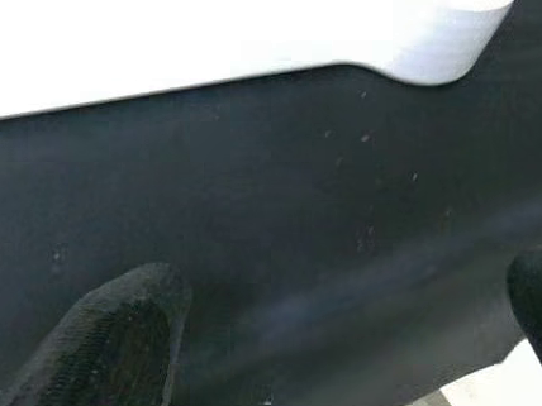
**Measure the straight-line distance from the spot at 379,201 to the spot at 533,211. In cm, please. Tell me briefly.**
The spot at 379,201 and the spot at 533,211 are 6 cm apart.

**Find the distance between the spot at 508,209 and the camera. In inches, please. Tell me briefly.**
From the lens, the spot at 508,209 is about 7 in away.

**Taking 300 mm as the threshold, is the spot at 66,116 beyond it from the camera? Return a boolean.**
false

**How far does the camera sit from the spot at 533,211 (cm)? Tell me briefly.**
The range from the camera to the spot at 533,211 is 18 cm.

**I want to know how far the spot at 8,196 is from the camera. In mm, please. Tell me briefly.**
The spot at 8,196 sits 163 mm from the camera.

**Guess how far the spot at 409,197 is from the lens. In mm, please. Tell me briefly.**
The distance between the lens and the spot at 409,197 is 180 mm.

